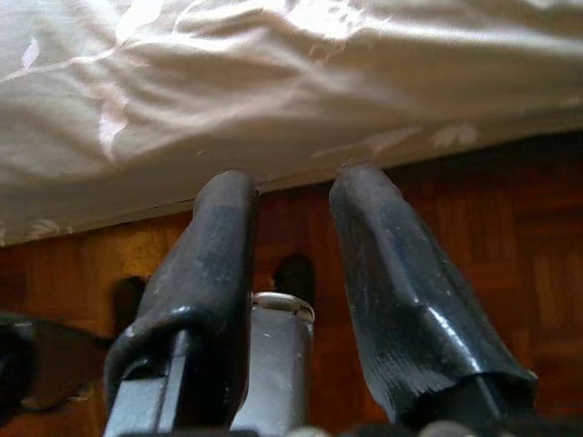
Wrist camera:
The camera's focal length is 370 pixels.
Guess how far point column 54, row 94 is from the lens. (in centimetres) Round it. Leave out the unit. 24
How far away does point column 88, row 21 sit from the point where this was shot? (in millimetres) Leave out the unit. 224
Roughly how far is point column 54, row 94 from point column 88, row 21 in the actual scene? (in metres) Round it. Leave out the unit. 0.05
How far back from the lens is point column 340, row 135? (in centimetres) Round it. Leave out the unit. 27
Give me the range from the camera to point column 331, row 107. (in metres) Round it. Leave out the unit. 0.24
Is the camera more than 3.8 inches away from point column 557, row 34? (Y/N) Y
